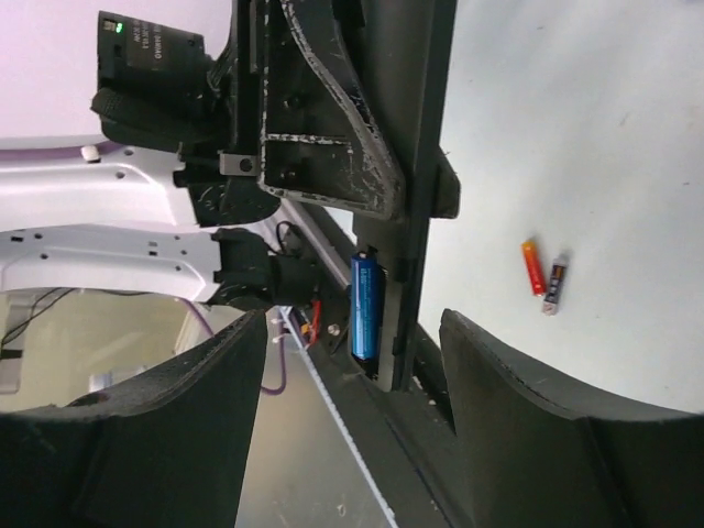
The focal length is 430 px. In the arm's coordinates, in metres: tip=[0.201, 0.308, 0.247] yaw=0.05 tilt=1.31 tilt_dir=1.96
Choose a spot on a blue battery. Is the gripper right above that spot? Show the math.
Blue battery: at (365, 314)
Where the gripper would land: (385, 319)
Gap right in the picture: about -0.009 m
Gap up in the picture: about 0.002 m
Picture right, in the arm's axes = (cos(yaw), sin(yaw)) = (cos(0.05), sin(0.05)) = (0.999, 0.050)
Picture up, in the arm's axes = (-sin(yaw), cos(yaw)) = (-0.050, 0.999)
Move = gap right * picture right + gap up * picture up = -0.009 * (0.999, 0.050) + 0.002 * (-0.050, 0.999) = (-0.009, 0.002) m
Target = tip + move = (0.201, 0.308) + (-0.009, 0.002) = (0.192, 0.310) m
Distance to move = sqrt((-0.009)^2 + 0.002^2) = 0.009 m
Lined up (within 0.02 m)? 0.009 < 0.02, so yes
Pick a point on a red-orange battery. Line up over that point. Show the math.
Red-orange battery: at (529, 246)
Where the gripper would land: (385, 319)
Gap right in the picture: about -0.049 m (as if seen from straight overhead; perspective puts the point's pixel right of the landing spot)
Gap up in the picture: about 0.079 m
Picture right, in the arm's axes = (cos(yaw), sin(yaw)) = (cos(0.05), sin(0.05)) = (0.999, 0.050)
Picture up, in the arm's axes = (-sin(yaw), cos(yaw)) = (-0.050, 0.999)
Move = gap right * picture right + gap up * picture up = -0.049 * (0.999, 0.050) + 0.079 * (-0.050, 0.999) = (-0.053, 0.076) m
Target = tip + move = (0.201, 0.308) + (-0.053, 0.076) = (0.148, 0.384) m
Distance to move = sqrt((-0.053)^2 + 0.076^2) = 0.093 m
Lined up before the move (within 0.02 m)? 0.093 >= 0.02, so no
